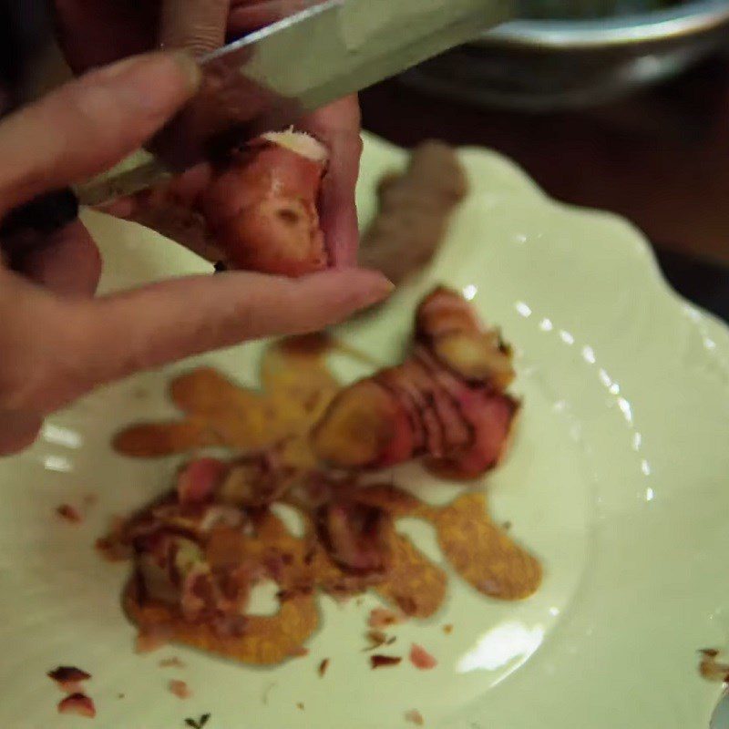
Of the cut end of root near (x=299, y=144) and the ginger root near (x=428, y=399), the one with the larger depth is the ginger root.
Going straight from the ginger root near (x=428, y=399) to the cut end of root near (x=299, y=144) covers 86 millimetres.
The physical width of the ginger root near (x=428, y=399) comes out to 34 millimetres.
